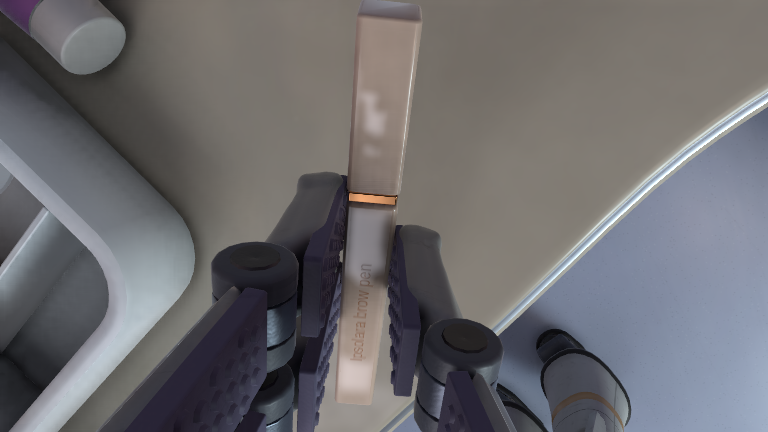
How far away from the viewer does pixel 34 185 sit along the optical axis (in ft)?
0.599

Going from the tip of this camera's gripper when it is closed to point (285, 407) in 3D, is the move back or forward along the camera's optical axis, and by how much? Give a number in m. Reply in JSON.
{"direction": "back", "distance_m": 0.032}

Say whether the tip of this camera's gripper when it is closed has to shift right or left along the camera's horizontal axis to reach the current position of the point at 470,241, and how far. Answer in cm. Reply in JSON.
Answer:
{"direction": "right", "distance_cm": 3.9}

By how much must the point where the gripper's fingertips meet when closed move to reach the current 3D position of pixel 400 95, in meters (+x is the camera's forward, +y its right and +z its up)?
(-0.020, 0.008, 0.043)

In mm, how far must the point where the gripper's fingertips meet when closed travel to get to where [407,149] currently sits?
85

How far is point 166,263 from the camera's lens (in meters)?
0.208

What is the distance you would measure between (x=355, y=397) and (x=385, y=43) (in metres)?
0.120

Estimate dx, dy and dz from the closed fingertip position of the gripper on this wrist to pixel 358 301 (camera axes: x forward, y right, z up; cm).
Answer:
(1.7, -0.2, -0.8)

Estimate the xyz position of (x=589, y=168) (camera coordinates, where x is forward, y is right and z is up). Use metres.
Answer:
(0.192, 0.076, 0.018)

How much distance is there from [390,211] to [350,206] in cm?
1.0

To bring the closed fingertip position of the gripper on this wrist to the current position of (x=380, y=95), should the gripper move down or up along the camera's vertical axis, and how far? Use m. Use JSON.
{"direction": "up", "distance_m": 0.043}

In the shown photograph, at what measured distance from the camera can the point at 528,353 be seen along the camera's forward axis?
1006mm

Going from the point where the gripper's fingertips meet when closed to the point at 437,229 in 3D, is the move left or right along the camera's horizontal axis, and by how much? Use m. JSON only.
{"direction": "right", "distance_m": 0.026}

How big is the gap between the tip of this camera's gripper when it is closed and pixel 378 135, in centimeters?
3.8

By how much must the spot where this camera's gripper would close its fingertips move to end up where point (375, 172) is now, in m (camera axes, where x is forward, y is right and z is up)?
(-0.008, 0.003, 0.027)

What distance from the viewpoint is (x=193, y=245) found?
229mm

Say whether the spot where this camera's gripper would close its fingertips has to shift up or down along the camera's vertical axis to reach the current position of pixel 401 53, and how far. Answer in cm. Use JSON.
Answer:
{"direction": "up", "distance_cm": 5.0}

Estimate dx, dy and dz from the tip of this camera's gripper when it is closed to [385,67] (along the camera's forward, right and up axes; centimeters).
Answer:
(-2.4, 0.5, 4.8)

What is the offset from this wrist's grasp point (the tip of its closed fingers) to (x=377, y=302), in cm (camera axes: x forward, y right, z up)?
(1.7, 0.3, -0.8)
